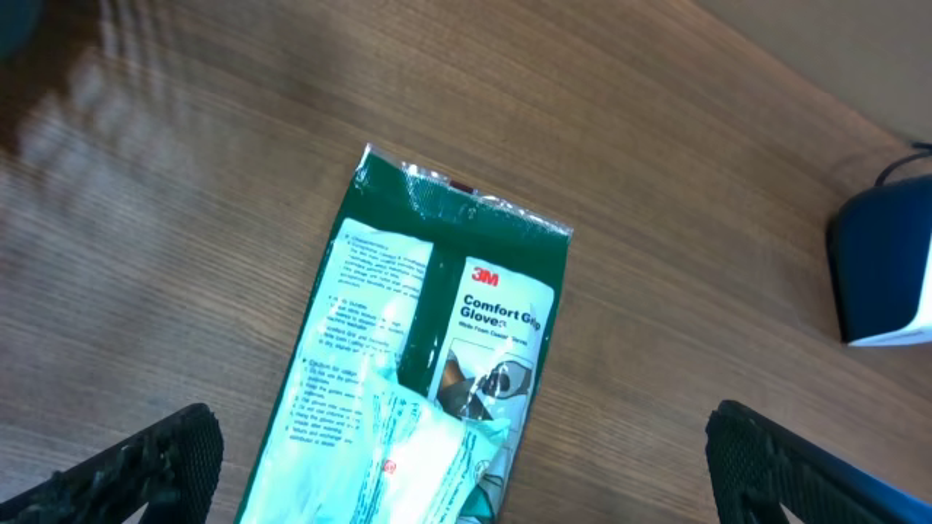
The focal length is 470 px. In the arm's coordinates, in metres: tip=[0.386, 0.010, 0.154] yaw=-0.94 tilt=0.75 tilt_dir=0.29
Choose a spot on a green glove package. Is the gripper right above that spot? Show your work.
Green glove package: pixel (412, 379)
Going straight down, the gripper lands at: (380, 400)
Error right in the picture ≈ 0.016 m
Error up in the picture ≈ 0.010 m
Picture right, in the arm's axes = (cos(yaw), sin(yaw)) = (cos(-0.94), sin(-0.94)) = (0.590, -0.808)
Picture up, in the arm's axes = (-sin(yaw), cos(yaw)) = (0.808, 0.590)
Move = error right × picture right + error up × picture up = 0.016 × (0.590, -0.808) + 0.010 × (0.808, 0.590) = (0.018, -0.007) m
Goal = tip + move = (0.386, 0.010) + (0.018, -0.007) = (0.404, 0.003) m
Distance to move = √(0.018² + (-0.007)²) = 0.019 m
Lined up (within 0.02 m)? 0.019 < 0.02, so yes
